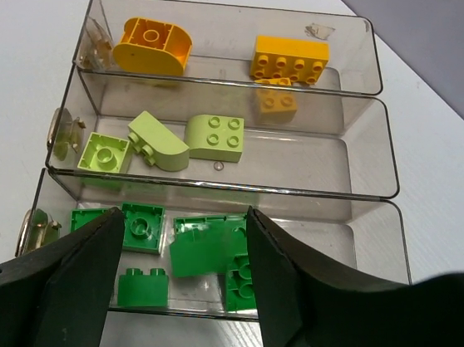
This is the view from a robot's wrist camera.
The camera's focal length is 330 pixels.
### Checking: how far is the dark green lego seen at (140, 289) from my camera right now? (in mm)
From the lens, the dark green lego seen at (140, 289) is about 206 millimeters away.

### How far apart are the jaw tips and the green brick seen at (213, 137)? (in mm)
The distance from the fingertips to the green brick seen at (213, 137) is 125 millimeters.

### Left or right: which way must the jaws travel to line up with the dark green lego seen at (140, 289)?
The dark green lego seen at (140, 289) is positioned to the gripper's left.

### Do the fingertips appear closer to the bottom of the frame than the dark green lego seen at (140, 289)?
No.

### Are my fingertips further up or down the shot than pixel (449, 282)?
In the shot, the fingertips appear further up.

